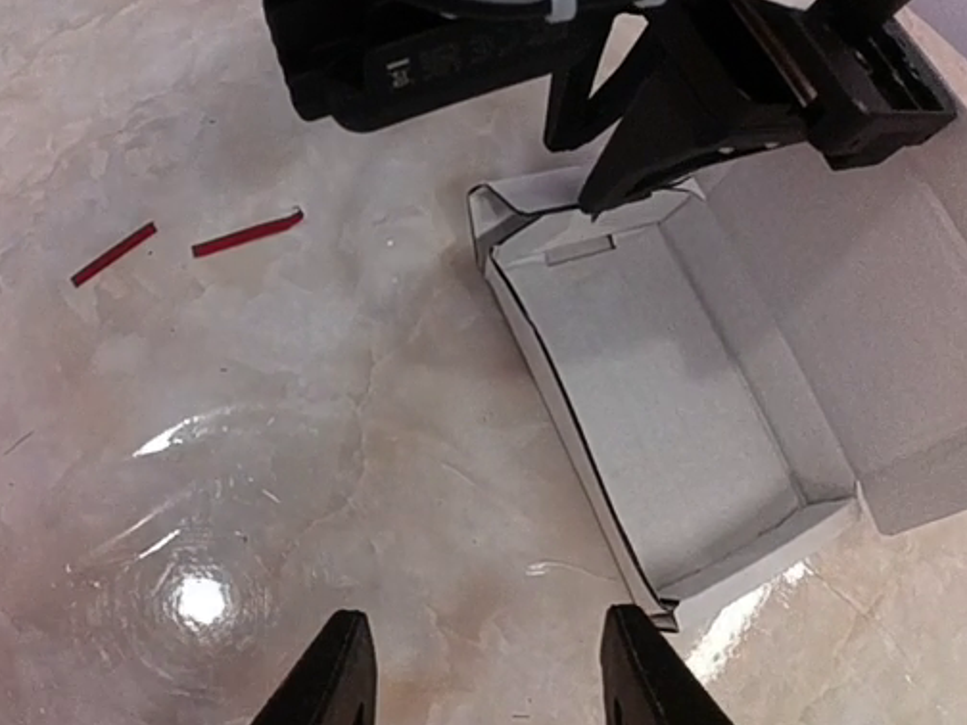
<question>Lateral offset, tool tip to the box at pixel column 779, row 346?</question>
<answer>Right: 102 millimeters</answer>
<question>remaining end effector advance to the box?</question>
<answer>124 millimeters</answer>
